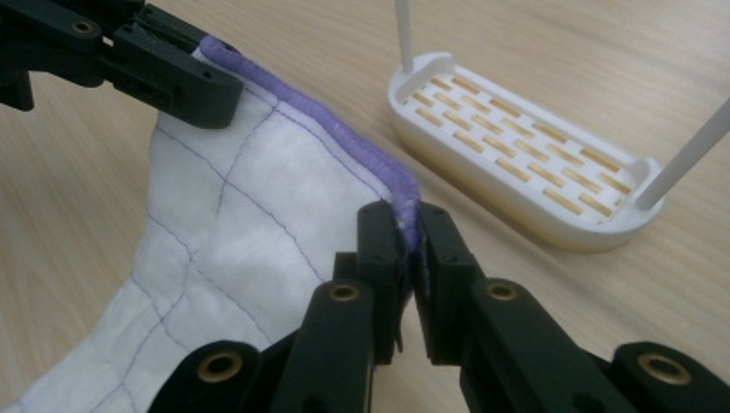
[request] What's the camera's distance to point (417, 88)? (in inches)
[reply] 9.9
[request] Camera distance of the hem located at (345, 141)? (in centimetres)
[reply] 10.7
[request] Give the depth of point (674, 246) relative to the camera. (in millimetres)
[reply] 190
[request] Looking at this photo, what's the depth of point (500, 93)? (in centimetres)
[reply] 23.9
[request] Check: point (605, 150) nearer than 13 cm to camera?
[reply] no
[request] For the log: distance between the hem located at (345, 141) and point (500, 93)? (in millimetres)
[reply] 170
